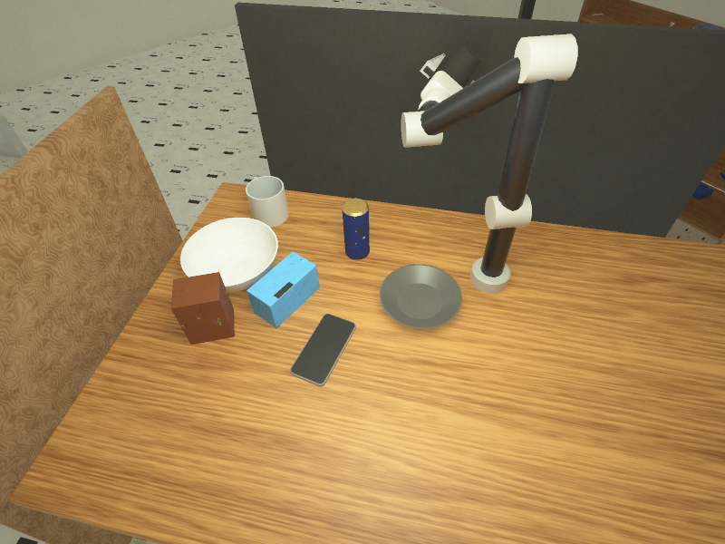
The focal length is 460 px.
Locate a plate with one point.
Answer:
[420, 296]

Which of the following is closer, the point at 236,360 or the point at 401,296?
the point at 236,360

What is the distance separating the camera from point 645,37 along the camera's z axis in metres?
1.001

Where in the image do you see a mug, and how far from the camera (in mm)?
(270, 207), 1034 mm

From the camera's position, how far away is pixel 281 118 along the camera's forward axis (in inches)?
53.38

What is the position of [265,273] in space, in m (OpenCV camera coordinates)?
(-0.191, 0.003, 0.911)

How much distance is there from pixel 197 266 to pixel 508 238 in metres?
0.623

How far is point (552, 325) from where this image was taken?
878 millimetres

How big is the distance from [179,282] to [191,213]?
5.558 feet

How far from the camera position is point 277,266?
2.950 feet

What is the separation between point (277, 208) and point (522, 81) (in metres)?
0.594

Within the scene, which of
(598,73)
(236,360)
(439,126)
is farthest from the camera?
(598,73)

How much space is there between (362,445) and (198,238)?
547 millimetres

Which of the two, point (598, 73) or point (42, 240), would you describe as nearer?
point (42, 240)

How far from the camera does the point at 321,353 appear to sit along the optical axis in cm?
84.0

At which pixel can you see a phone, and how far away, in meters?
[323,350], 0.844 meters

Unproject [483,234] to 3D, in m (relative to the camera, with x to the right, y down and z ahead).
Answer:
(0.272, -0.085, 1.044)

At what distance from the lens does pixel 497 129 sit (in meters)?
1.232

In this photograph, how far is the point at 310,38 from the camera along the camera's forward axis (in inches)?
45.79

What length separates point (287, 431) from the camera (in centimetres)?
75.4

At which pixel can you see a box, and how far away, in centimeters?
[284,289], 86.0 centimeters
